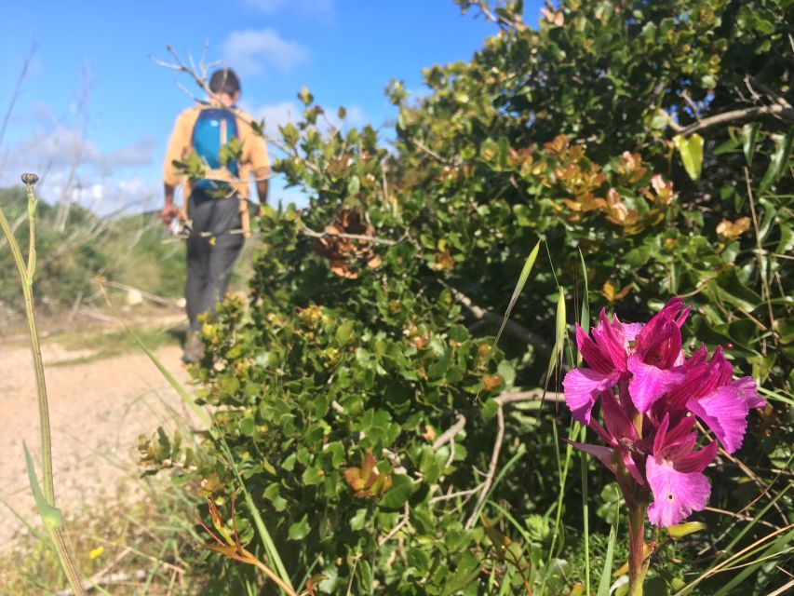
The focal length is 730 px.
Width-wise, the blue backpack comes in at 0.3 m.
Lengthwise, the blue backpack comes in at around 0.5 m.
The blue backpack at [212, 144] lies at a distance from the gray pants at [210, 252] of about 0.6 m.
